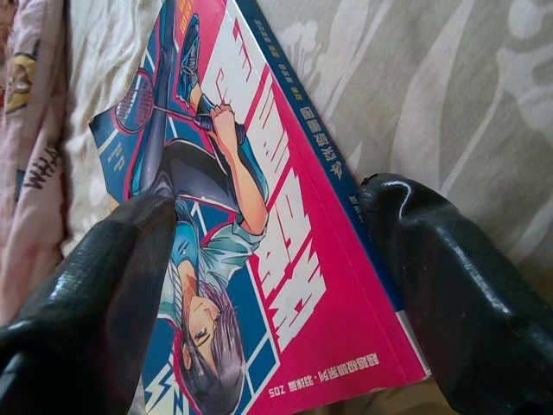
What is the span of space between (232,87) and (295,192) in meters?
0.056

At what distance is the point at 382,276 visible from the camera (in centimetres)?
8.7

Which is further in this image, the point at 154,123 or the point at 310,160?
the point at 154,123

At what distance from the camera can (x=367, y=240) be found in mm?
93

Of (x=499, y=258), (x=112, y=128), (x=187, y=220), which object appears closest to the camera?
(x=499, y=258)

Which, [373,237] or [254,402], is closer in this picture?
[373,237]

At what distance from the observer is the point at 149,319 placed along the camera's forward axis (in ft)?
0.250

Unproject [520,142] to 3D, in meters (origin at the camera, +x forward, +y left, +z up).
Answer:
(0.075, -0.054, 0.013)

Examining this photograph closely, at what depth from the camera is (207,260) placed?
5.83 inches

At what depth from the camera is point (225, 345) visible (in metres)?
0.138

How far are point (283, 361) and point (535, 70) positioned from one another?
0.106 metres

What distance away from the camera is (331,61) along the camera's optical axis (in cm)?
11.0

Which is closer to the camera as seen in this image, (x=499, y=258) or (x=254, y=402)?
(x=499, y=258)

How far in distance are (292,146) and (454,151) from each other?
49 mm

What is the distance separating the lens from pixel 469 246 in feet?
0.220

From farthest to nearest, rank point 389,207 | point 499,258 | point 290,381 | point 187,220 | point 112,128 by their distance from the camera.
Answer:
point 112,128 → point 187,220 → point 290,381 → point 389,207 → point 499,258

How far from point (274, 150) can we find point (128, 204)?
0.054m

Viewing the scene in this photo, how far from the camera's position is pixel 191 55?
0.537ft

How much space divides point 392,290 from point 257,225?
0.057 meters

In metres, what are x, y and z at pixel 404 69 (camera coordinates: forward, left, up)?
(0.093, -0.035, 0.036)

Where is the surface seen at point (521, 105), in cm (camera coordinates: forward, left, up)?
(7.5, -5.4, 2.1)

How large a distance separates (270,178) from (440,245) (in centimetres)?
6.4

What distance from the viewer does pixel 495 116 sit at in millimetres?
78
